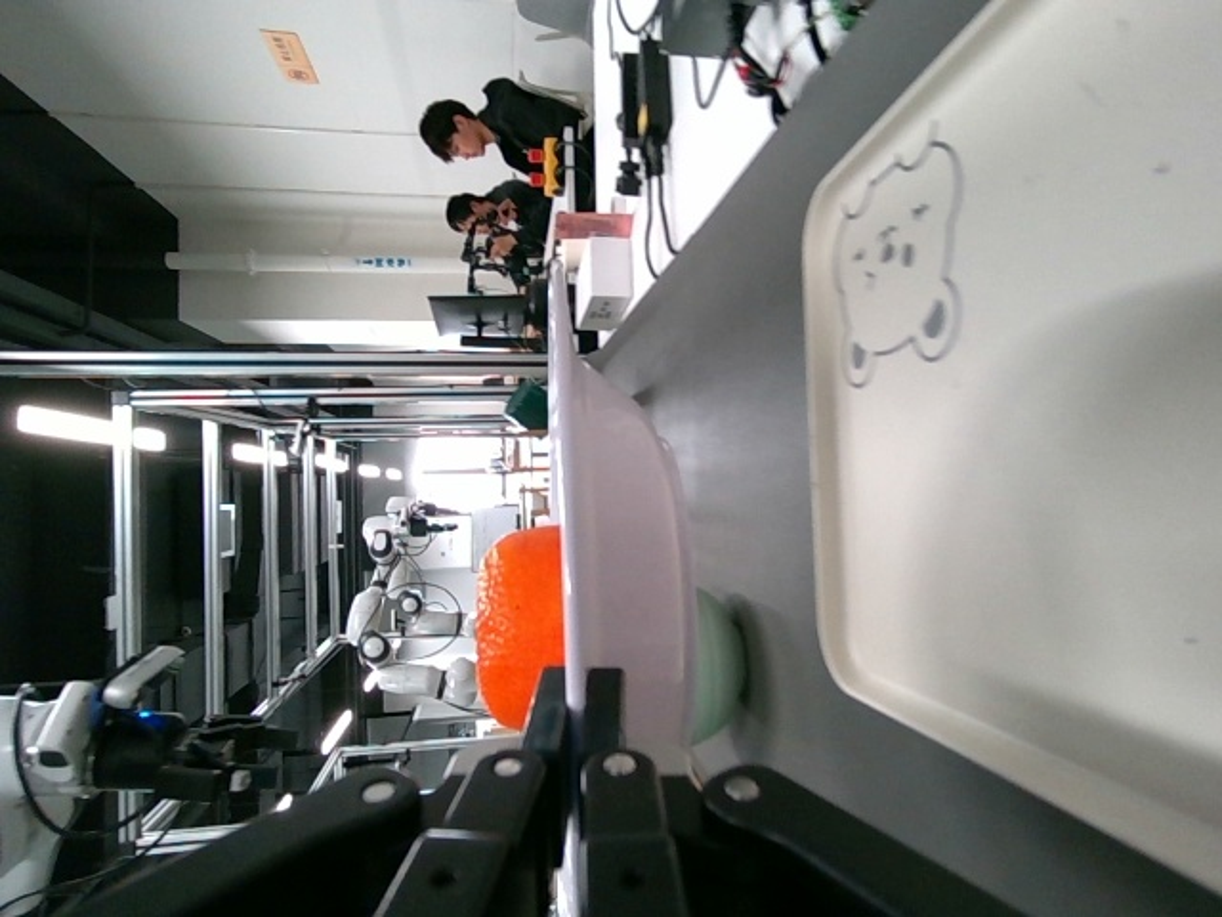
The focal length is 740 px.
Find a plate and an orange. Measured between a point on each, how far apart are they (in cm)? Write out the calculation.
Plate: at (1012, 253), depth ≈ 26.5 cm
Orange: at (520, 600), depth ≈ 20.8 cm
Offset in the image plane ≈ 20.5 cm
Depth offset = 26.5 - 20.8 = 5.7 cm
Total distance = √(offset in the image plane² + depth offset²) = √(20.5² + 5.7²) = 21.3 cm
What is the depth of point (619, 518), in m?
0.175
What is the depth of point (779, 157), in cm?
50.0
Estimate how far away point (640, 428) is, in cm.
19.2
